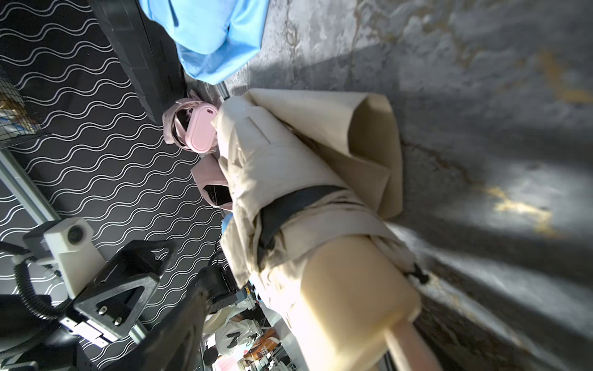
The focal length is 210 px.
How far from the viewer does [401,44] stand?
66 millimetres

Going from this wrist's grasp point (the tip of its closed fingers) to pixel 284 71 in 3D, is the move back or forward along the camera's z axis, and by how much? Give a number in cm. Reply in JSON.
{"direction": "forward", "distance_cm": 2.6}

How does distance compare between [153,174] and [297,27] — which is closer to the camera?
[297,27]

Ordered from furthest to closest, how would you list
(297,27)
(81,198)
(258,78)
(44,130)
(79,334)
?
(81,198) > (44,130) > (79,334) > (258,78) > (297,27)

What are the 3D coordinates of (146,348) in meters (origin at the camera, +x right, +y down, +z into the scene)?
(-0.043, 0.048, 0.064)

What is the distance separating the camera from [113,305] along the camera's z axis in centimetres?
24.9

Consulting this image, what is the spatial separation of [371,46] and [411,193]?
0.180 ft

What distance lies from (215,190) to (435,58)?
33.4 cm

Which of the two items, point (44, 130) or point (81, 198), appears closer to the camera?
point (44, 130)

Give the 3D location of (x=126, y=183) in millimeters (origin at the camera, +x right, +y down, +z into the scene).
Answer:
(-471, 4, 607)

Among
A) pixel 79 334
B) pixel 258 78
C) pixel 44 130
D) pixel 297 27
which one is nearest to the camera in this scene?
pixel 297 27

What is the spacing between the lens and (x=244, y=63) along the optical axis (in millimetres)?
144

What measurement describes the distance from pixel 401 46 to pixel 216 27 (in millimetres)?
105

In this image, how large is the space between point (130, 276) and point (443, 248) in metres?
0.314

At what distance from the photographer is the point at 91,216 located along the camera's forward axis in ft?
1.901

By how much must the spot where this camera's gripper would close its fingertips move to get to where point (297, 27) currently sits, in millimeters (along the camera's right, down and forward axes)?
(4, -119, 4)

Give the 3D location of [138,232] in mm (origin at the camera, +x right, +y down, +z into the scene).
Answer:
(-464, 146, 646)

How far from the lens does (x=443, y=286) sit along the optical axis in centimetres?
9.0

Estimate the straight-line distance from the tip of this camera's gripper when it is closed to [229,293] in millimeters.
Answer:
437

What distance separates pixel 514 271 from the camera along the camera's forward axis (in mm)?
65

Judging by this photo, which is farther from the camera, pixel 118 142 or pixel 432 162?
pixel 118 142

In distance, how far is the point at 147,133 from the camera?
2.010 ft

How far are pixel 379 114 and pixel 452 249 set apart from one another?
56 mm

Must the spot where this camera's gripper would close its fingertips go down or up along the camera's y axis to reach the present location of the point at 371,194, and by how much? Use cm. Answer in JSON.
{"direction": "up", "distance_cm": 4.6}

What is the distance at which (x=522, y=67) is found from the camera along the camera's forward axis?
1.88 inches

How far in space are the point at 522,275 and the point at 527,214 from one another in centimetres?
2.1

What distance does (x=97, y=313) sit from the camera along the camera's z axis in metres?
0.238
